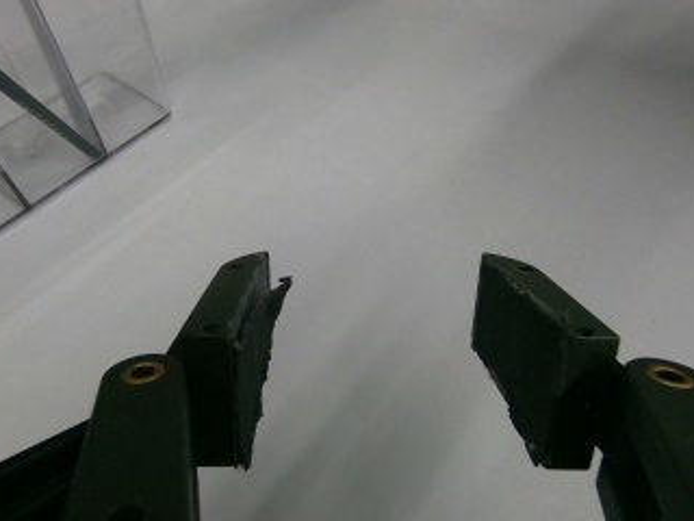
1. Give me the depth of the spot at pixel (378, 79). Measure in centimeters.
27.3 cm from the camera.
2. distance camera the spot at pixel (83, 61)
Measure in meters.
0.184 m.
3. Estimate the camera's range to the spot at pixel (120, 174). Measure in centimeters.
Depth: 21.7 cm.
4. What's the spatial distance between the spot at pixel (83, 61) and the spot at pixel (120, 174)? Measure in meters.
Approximately 0.051 m.
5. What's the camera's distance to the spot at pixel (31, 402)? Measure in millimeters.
That's 157 mm.
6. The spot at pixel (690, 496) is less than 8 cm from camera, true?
Yes.
